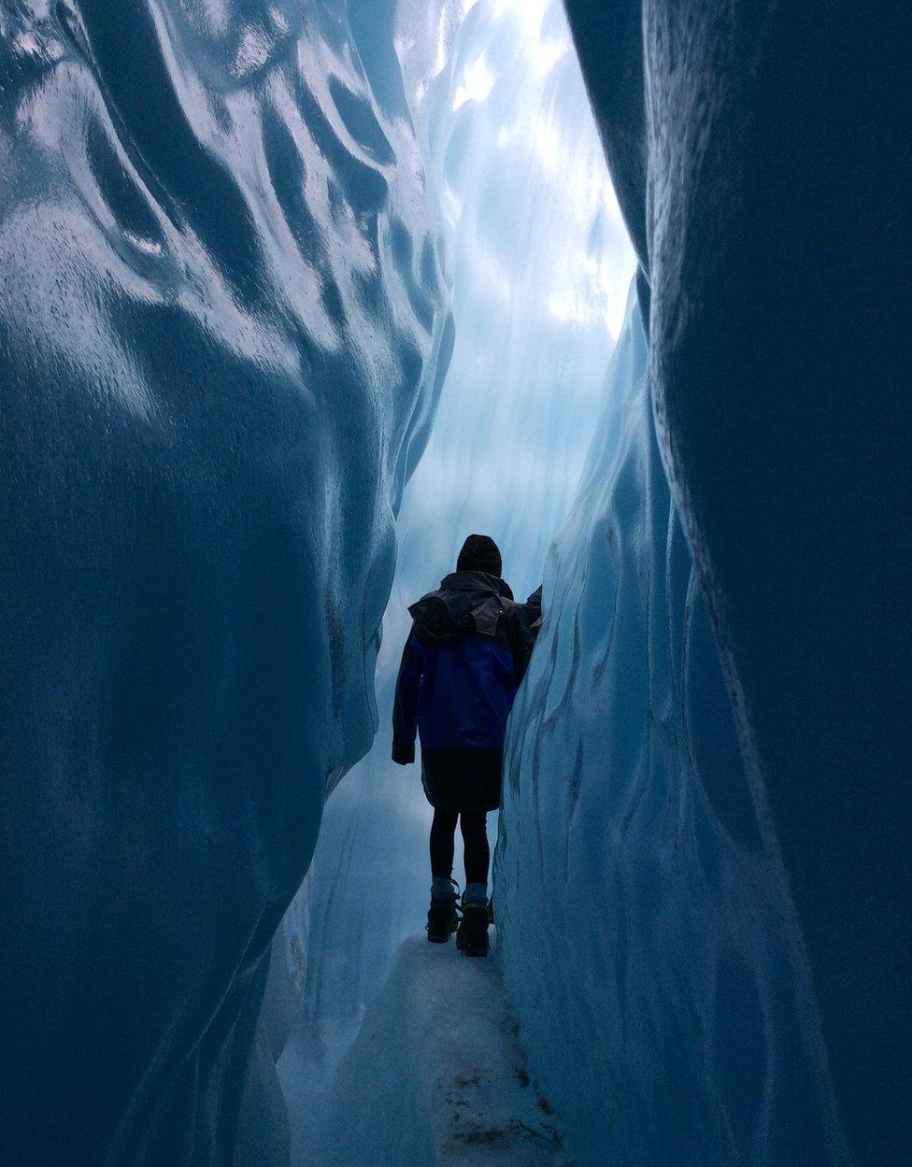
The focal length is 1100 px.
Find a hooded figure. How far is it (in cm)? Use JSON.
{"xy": [459, 724], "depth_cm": 449.3}
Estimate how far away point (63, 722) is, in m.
2.65
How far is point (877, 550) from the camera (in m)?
1.95
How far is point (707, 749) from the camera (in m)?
2.50
